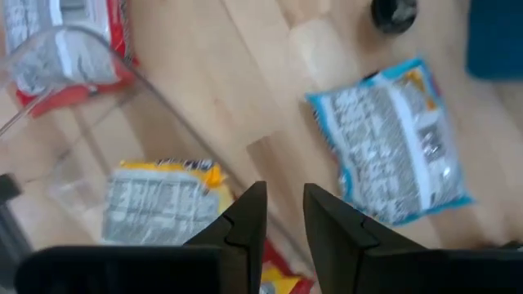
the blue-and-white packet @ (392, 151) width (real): 10 centimeters
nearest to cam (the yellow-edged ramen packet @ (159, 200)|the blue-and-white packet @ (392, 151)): the yellow-edged ramen packet
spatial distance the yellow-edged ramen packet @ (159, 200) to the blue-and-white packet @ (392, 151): 18 centimeters
